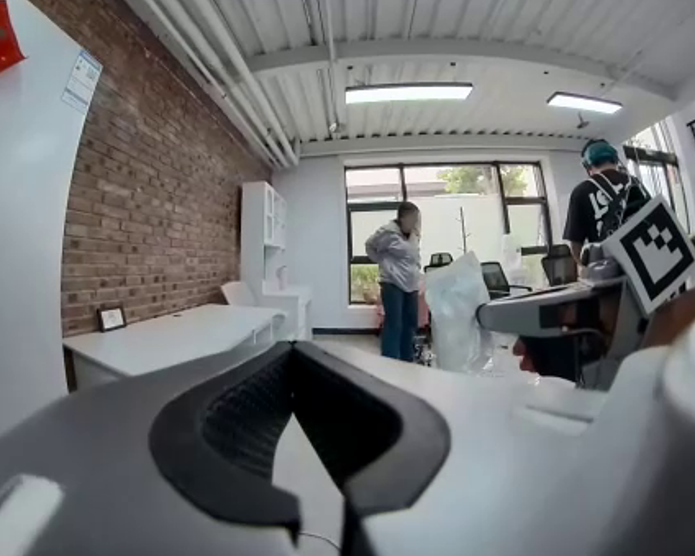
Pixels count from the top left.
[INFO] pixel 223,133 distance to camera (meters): 1.903
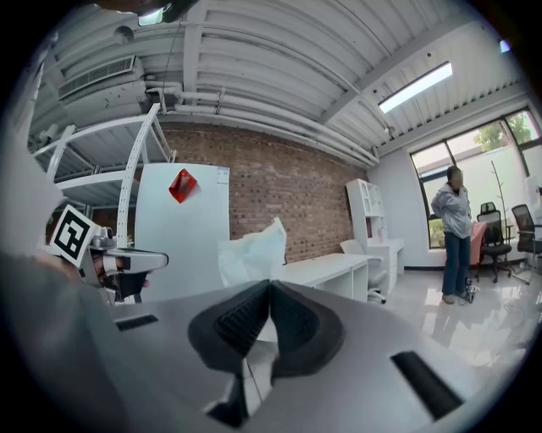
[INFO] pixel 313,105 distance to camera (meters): 1.548
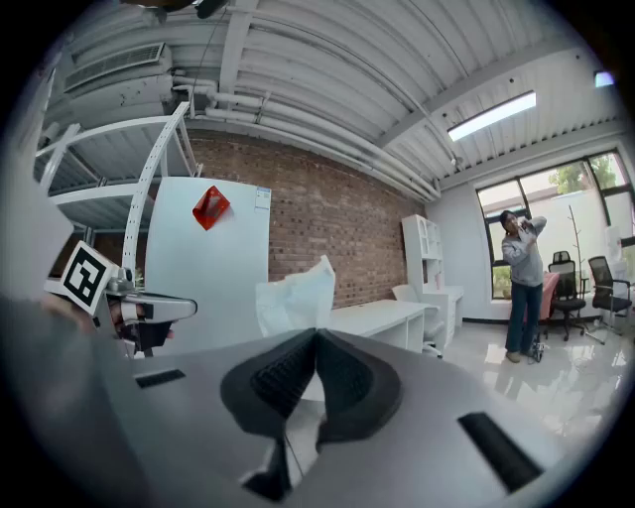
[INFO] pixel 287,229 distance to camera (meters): 1.353
